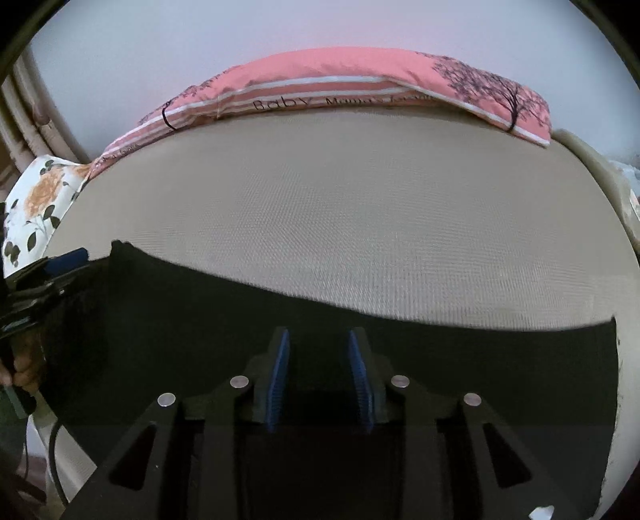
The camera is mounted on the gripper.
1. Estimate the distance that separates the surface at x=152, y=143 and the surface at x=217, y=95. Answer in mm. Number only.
220
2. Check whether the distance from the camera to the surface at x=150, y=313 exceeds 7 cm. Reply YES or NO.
YES
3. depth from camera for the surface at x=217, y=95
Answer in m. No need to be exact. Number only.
0.29
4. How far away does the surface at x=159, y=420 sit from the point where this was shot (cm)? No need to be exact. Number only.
5
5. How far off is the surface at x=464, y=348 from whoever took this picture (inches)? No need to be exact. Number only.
5
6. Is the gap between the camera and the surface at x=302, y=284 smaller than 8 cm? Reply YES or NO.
NO
